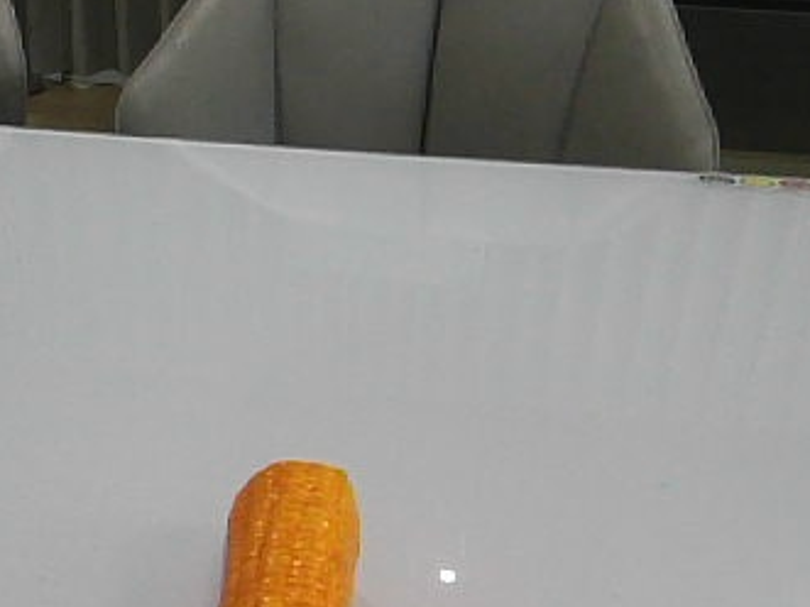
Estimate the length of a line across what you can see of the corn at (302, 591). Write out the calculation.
Actual span ≈ 3.9 cm
Endpoints: (224, 582), (355, 598)
Span in the image = sqrt((355 - 224)^2 + (598 - 582)^2) = 132 px
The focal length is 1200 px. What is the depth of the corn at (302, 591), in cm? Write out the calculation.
Distance = focal length * actual span / span in the image = 1200 * 3.9 / 132 = 35.5 cm
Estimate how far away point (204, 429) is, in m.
0.511
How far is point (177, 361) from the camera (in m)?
0.569
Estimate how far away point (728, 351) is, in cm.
60.5
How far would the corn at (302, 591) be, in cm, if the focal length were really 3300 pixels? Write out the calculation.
Distance = focal length * actual span / span in the image = 3300 * 3.9 / 132 = 97.5 cm
